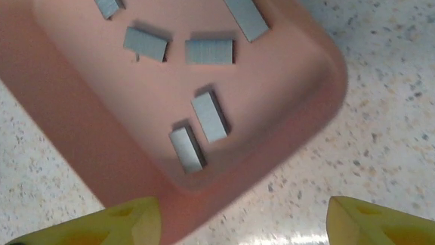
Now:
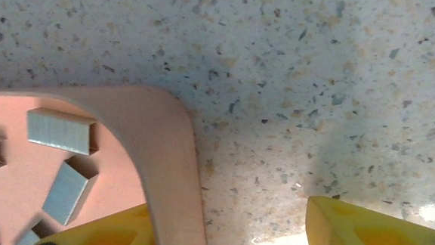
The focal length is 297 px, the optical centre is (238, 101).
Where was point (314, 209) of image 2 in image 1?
on the gripper
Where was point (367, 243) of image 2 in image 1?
on the gripper
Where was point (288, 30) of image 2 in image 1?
out of view
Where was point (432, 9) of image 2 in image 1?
out of view
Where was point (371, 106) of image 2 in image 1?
out of view
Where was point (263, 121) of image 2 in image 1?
[372, 32]
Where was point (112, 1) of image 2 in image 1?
out of view
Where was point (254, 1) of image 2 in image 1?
out of view
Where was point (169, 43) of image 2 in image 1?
out of view
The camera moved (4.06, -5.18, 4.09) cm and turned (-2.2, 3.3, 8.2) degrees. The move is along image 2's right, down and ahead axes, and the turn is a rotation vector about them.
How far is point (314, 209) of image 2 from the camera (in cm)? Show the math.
In image 1: it moves with the camera, so can't triangulate
Depth ≈ 8.4 cm
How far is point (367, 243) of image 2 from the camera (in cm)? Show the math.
In image 1: it moves with the camera, so can't triangulate
Depth ≈ 7.1 cm
